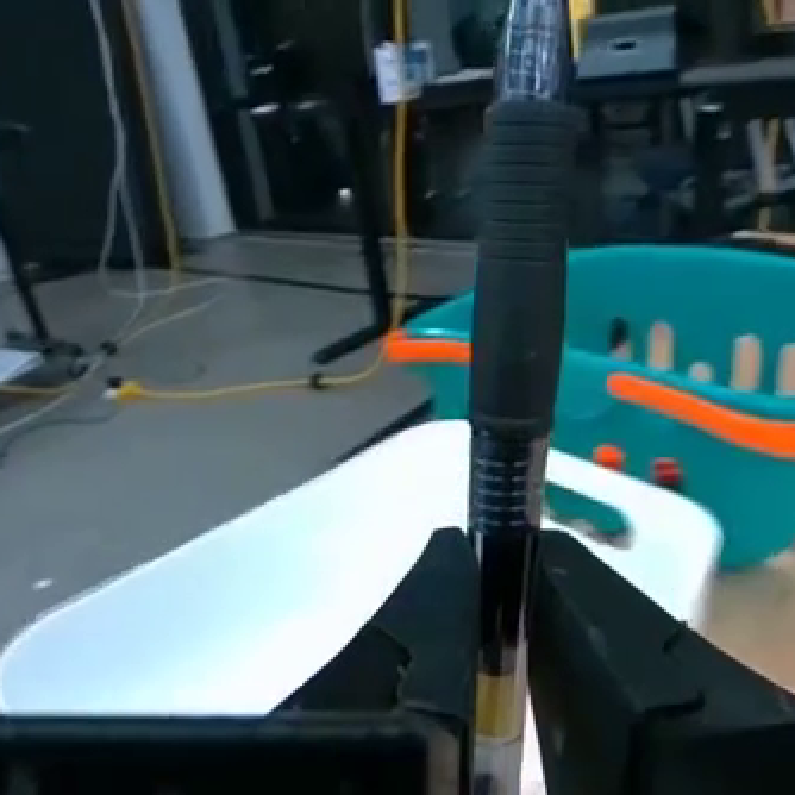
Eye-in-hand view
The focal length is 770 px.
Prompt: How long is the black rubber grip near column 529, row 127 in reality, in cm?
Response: Somewhere around 4.0 centimeters.

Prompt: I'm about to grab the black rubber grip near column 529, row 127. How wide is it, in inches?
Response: The black rubber grip near column 529, row 127: about 0.4 inches.

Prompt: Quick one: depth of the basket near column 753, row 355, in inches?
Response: Around 16.6 inches.

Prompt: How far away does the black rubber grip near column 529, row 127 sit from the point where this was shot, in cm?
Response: The black rubber grip near column 529, row 127 sits about 9.1 centimeters away.

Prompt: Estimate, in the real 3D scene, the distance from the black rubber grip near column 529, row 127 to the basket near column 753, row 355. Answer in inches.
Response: Roughly 14.6 inches.

